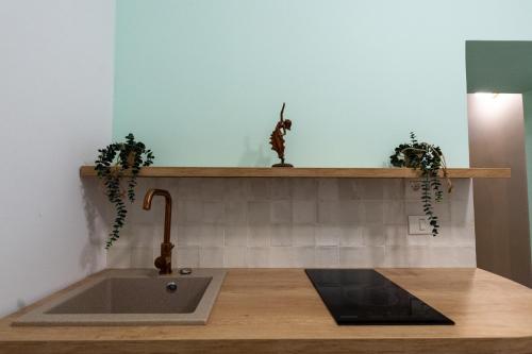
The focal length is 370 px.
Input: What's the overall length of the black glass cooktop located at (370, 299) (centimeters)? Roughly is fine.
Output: 48 centimeters
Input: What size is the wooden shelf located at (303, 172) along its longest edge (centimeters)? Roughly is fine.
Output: 162 centimeters
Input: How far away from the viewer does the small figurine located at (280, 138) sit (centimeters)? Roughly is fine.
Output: 150 centimeters
